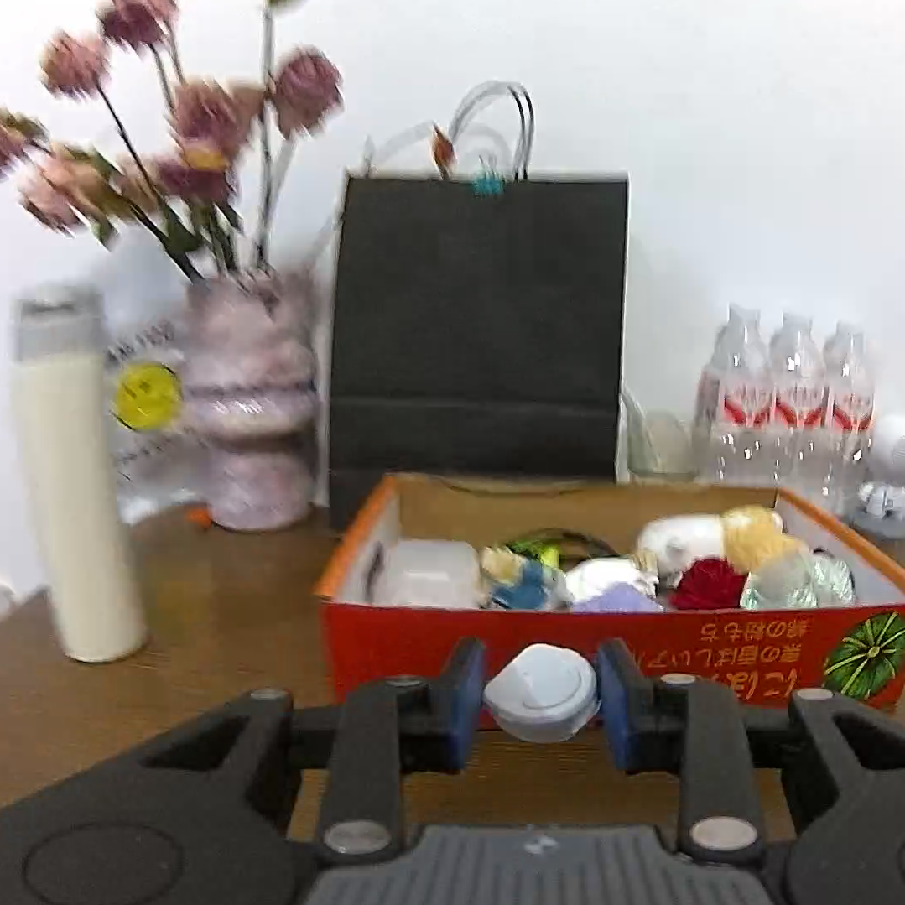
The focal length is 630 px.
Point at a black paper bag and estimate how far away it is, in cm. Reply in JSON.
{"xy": [480, 332], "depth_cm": 51.2}
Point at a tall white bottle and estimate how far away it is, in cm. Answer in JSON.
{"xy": [77, 483], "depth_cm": 28.7}
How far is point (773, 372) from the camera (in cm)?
60.5
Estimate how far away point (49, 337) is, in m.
0.255
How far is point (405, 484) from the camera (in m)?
0.488
